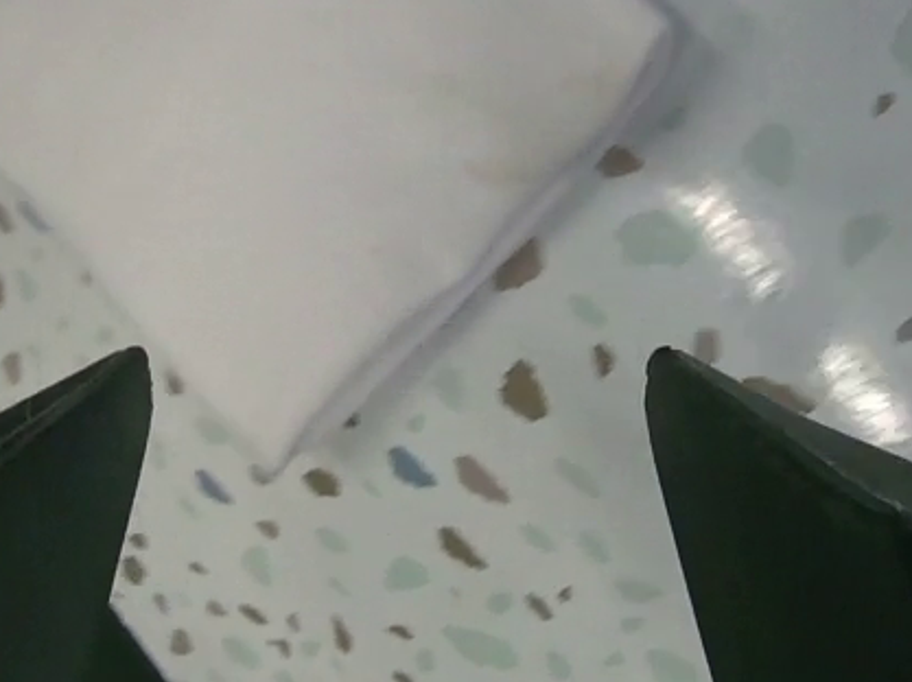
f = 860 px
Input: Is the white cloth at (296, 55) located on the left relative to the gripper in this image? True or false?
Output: True.
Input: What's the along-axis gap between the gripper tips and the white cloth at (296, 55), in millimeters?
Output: Approx. 134 mm.
